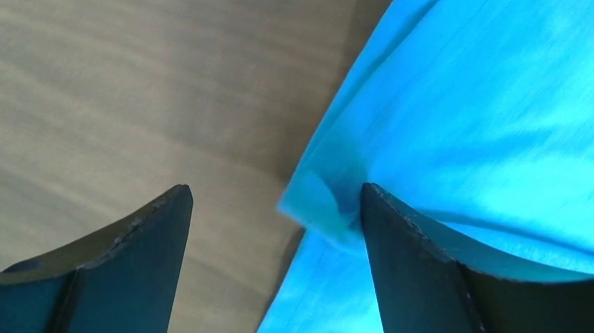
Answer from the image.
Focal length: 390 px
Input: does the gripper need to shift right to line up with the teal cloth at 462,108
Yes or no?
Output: yes
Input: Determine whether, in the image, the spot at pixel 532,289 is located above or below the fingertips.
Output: below
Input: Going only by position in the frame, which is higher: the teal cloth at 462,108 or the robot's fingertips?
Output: the teal cloth at 462,108
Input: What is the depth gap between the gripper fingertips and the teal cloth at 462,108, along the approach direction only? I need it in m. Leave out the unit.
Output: 0.017
